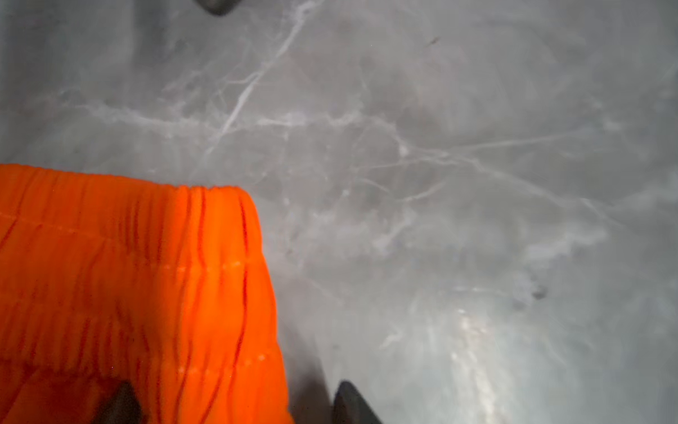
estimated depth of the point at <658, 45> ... 15 cm
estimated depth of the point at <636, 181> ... 14 cm
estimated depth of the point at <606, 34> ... 15 cm
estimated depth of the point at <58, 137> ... 11 cm
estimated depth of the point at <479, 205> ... 13 cm
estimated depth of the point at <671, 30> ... 15 cm
